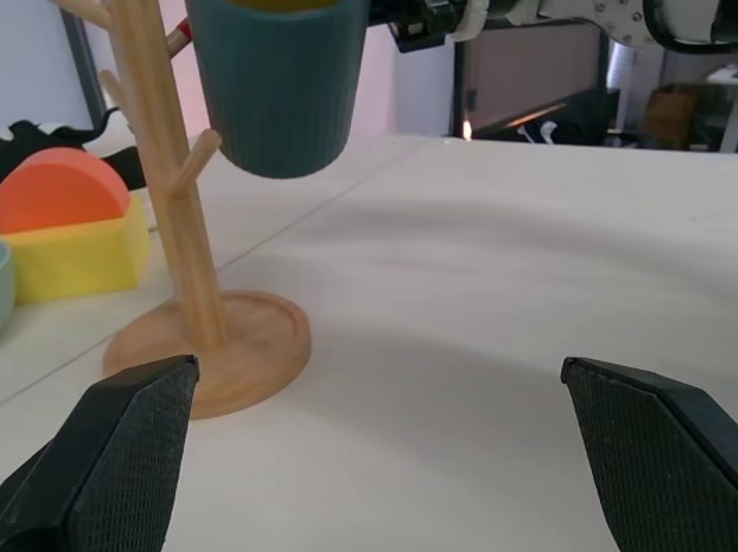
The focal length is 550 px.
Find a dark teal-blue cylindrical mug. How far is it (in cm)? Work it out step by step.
Position in the image: (272, 111)
Edge pixels: (203, 88), (355, 88)
Apparent size = 355 - 203 = 152 px
True size ≈ 7.0 cm
Depth = focal length * true size / apparent size = 550 * 7.0 / 152 = 25.3 cm
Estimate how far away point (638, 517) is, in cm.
7.7
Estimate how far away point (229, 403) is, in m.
0.290
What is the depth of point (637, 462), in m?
0.078
